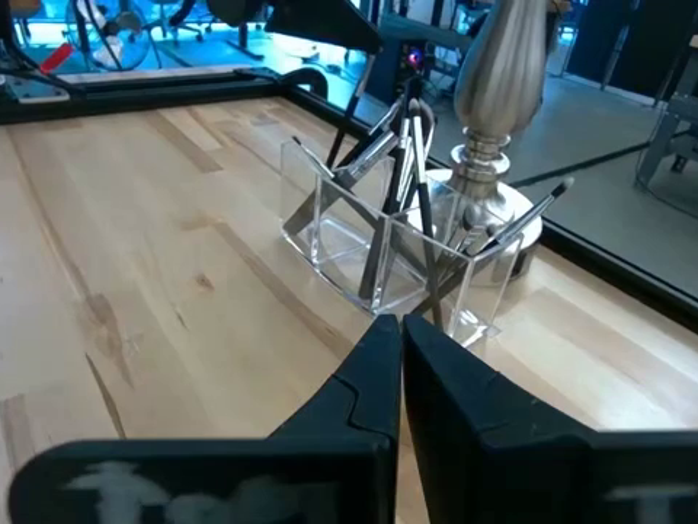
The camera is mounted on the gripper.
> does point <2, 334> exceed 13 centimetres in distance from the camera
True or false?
true
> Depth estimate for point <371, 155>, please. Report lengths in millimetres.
Around 353 millimetres.
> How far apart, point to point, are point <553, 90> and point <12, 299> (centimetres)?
Somewhere around 487.4 centimetres.
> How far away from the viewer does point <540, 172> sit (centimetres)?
That's 274.0 centimetres.
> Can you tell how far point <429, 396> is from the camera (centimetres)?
About 7.9 centimetres from the camera.
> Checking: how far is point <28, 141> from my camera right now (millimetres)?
About 507 millimetres from the camera.
